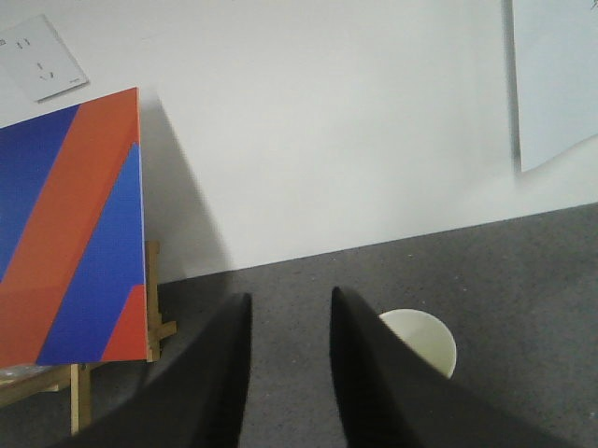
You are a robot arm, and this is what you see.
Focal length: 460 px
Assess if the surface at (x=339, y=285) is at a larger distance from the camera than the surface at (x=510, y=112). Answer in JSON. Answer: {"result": true}
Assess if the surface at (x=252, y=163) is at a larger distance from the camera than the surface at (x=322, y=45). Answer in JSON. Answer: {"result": true}
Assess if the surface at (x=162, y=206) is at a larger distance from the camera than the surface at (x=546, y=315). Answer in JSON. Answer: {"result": true}
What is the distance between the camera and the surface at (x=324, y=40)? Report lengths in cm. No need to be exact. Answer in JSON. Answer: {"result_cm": 53}
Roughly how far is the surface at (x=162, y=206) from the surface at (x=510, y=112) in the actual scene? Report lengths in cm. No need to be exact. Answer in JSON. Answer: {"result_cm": 50}
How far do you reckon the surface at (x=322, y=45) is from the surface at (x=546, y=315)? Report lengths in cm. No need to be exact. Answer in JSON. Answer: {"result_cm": 39}
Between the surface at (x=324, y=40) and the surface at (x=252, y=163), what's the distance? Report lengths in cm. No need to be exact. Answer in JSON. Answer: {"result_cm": 20}
